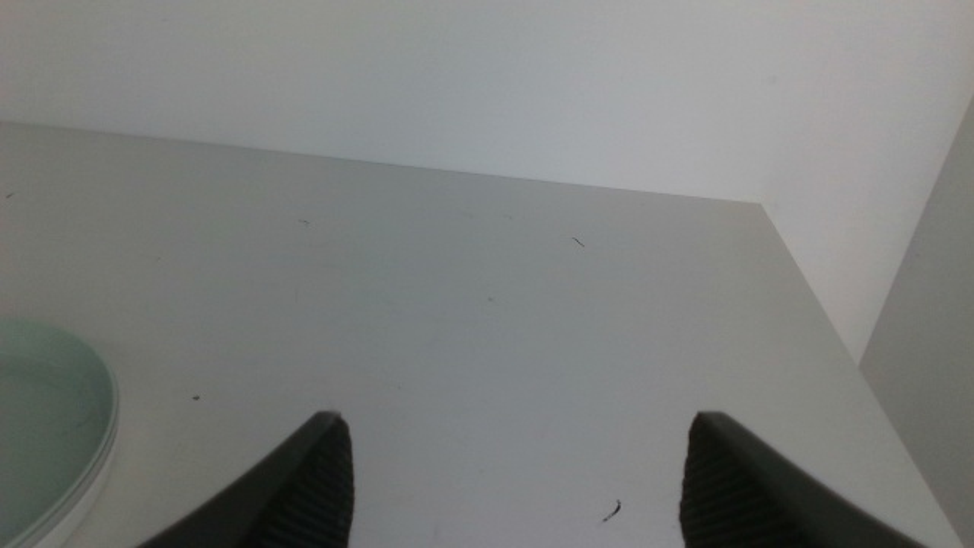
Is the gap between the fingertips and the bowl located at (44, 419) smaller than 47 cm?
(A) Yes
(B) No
A
